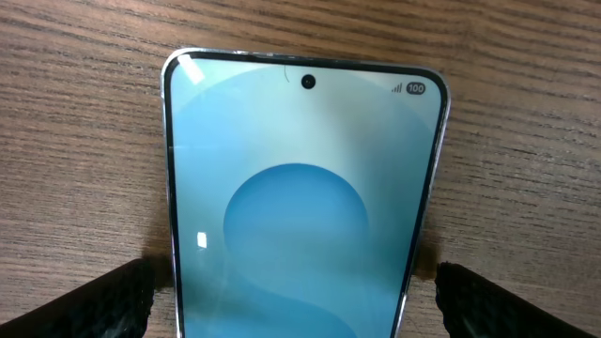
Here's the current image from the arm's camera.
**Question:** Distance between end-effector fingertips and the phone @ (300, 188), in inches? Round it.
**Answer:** From the end effector fingertips to the phone @ (300, 188) it is 1 inch.

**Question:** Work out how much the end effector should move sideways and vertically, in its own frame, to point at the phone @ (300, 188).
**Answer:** The in-plane displacement from the gripper axis to the phone @ (300, 188) amounts to 0.1 cm right and 2.9 cm up.

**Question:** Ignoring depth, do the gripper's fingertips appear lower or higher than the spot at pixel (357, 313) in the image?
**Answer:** In the image, the gripper's fingertips appear higher than the spot at pixel (357, 313).

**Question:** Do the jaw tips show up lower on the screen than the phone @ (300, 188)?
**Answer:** Yes.

